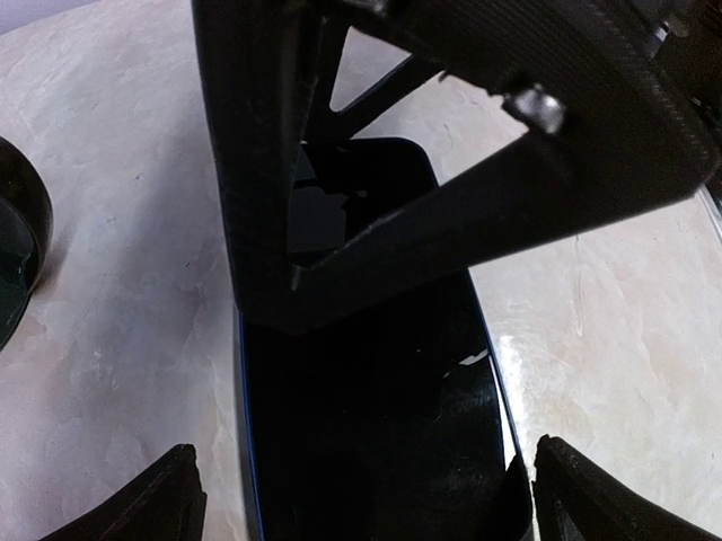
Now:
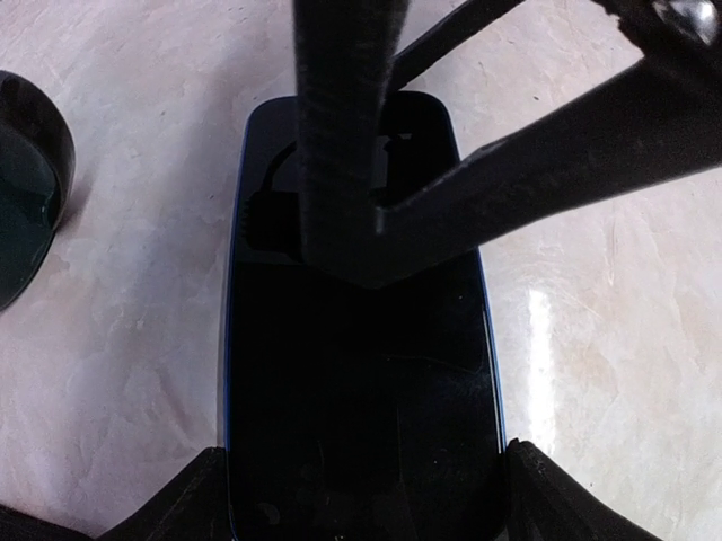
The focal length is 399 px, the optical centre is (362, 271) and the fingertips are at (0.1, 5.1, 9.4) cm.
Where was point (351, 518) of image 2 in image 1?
out of view
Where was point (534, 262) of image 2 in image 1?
[504, 319]
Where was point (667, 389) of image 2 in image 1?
[641, 428]
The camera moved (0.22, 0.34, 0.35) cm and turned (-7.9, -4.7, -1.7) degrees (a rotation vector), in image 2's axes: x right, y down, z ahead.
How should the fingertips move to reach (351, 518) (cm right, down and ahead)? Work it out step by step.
Same point in image 1: out of view, so can't triangulate
Depth by eye ≈ 8.5 cm
Right of the camera ≈ -0.3 cm
Down from the camera ≈ 6.1 cm
From the fingertips = (right, down, depth) - fingertips = (-0.3, 6.1, 8.5) - (0.1, 5.1, 9.4) = (-0.4, 1.0, -0.9) cm
Between the fingers? yes
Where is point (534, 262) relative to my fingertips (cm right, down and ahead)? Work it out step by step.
Same point in image 1: (504, 319)
Lens distortion: small
With the camera's turn undone = (504, 319) rotated by (7.9, 4.7, 1.7) degrees = (540, 269)
Parallax in y = 269 - 262 = 7 px, too small to triangulate
Depth by eye ≈ 11.7 cm
Right of the camera ≈ 5.4 cm
Down from the camera ≈ -0.3 cm
From the fingertips = (right, down, depth) - fingertips = (5.4, -0.3, 11.7) - (0.1, 5.1, 9.4) = (5.3, -5.4, 2.3) cm
Between the fingers? no
